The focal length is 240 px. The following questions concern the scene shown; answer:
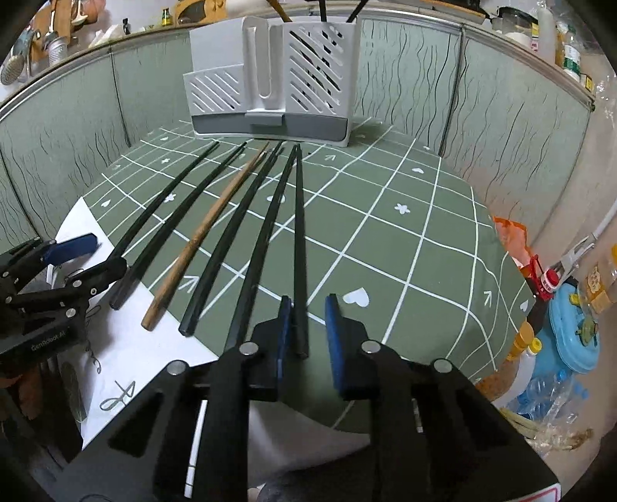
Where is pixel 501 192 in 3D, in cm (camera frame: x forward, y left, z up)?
(50.5, -56.9, 15.7)

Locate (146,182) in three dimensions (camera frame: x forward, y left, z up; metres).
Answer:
(0.226, 0.188, 0.075)

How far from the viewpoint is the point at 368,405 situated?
9.3 centimetres

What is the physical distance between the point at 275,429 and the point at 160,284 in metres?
0.115

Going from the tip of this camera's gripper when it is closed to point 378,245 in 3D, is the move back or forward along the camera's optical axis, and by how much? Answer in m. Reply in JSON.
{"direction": "forward", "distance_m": 0.034}

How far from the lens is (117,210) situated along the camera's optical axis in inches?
7.53

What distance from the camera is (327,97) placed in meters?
0.236

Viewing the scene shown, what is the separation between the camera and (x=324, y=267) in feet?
0.490

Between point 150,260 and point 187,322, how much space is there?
6.6 cm

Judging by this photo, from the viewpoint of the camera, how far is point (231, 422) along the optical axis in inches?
1.83

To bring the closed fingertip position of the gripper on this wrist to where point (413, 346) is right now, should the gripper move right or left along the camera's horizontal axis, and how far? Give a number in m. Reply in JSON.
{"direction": "right", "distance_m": 0.058}

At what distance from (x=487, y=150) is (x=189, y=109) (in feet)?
2.274

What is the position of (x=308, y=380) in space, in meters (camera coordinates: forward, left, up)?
(0.101, -0.001, -0.064)

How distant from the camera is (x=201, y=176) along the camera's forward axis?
0.746 feet

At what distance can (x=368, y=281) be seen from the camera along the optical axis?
0.466ft

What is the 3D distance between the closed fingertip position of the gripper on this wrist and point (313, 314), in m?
0.004

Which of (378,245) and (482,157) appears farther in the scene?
(482,157)

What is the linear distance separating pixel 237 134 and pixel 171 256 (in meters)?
0.221

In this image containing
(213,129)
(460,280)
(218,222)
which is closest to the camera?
(460,280)

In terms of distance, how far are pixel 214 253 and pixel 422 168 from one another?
0.251m

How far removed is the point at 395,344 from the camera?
0.372 ft

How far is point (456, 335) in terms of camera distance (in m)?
0.117

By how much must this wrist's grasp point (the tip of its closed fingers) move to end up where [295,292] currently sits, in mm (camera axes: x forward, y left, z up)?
(7, 7, 10)

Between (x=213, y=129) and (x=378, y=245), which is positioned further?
(x=213, y=129)

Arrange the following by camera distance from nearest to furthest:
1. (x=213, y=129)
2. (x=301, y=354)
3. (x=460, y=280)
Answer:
(x=301, y=354)
(x=460, y=280)
(x=213, y=129)

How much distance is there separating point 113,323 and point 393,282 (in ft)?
0.610

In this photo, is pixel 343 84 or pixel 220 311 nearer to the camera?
pixel 220 311
